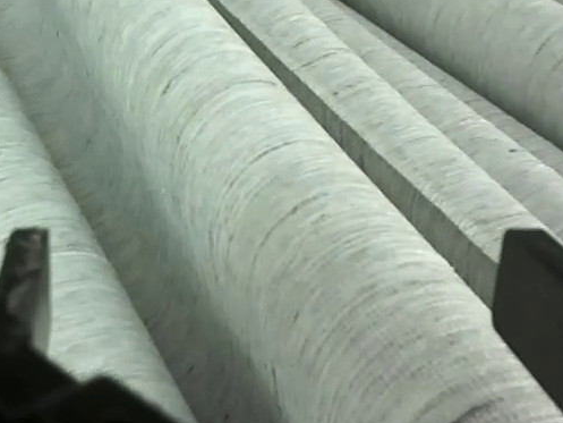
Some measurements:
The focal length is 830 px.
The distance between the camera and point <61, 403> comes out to 9.3 cm.
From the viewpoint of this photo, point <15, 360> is 10.8 cm away.
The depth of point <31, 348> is 11.2 cm.
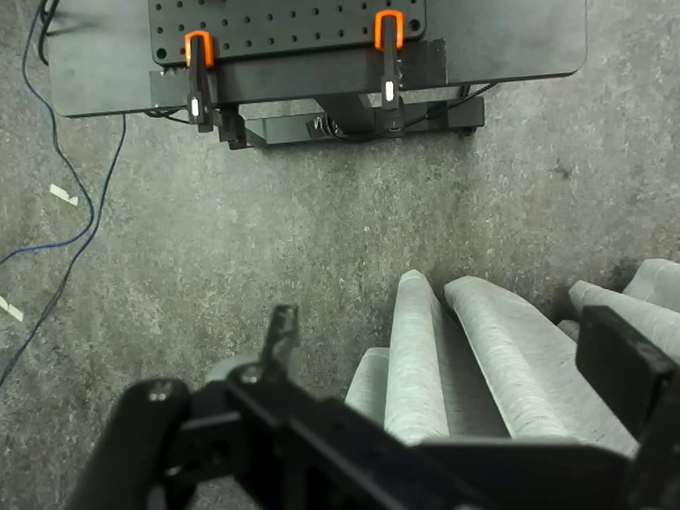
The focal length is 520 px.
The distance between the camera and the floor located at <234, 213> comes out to 146.1 cm.
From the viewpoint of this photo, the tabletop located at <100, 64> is 59.9 cm away.
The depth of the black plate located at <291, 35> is 54.3 cm.
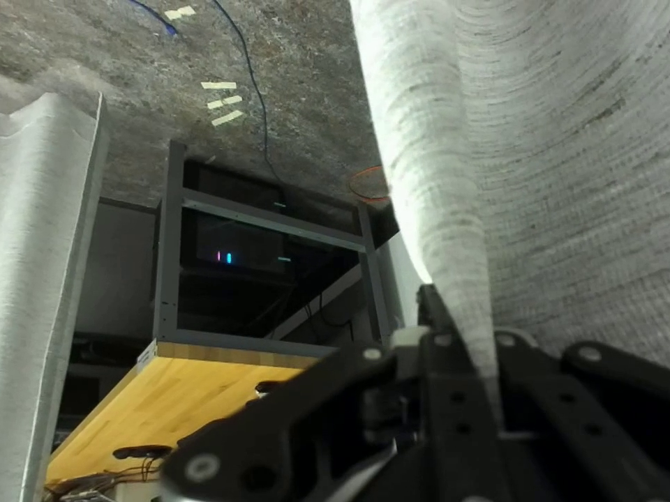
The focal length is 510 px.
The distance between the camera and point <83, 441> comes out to 231.3 cm.
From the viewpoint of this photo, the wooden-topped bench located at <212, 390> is 182.6 cm away.
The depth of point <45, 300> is 128.2 cm.
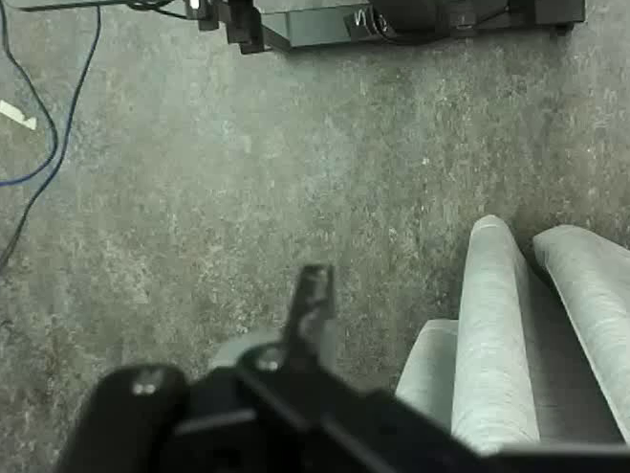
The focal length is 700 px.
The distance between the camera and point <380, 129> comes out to 140.1 cm.
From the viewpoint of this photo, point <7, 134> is 162.1 cm away.
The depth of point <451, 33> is 129.1 cm.
